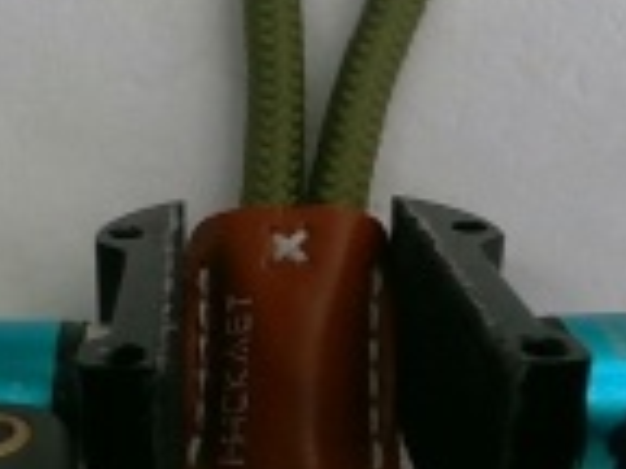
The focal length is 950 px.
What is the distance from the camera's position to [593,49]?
12.5 centimetres

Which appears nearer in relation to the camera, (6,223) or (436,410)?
(436,410)

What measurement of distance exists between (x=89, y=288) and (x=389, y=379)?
0.04 metres

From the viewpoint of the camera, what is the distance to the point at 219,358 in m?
0.09

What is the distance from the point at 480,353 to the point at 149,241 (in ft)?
0.10

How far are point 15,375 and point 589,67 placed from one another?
8.3 centimetres

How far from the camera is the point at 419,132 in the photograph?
120 millimetres

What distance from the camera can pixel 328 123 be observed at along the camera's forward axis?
0.10m

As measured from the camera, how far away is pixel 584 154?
12.1 centimetres

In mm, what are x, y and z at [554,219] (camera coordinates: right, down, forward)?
(28, -2, 119)

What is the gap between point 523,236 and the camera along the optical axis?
0.12 metres

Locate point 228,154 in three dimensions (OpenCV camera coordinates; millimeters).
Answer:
(-11, -10, 114)

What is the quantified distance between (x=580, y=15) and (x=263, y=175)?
5.4cm

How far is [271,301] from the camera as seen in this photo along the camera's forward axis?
8.9 cm

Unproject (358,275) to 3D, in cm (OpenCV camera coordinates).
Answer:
(0.4, 0.4, 9.2)

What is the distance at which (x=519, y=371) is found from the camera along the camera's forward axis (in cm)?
7.2

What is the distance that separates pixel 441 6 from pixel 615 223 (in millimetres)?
35

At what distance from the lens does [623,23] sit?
0.413 ft

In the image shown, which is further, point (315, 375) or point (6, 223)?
point (6, 223)

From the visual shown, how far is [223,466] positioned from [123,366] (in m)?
0.02
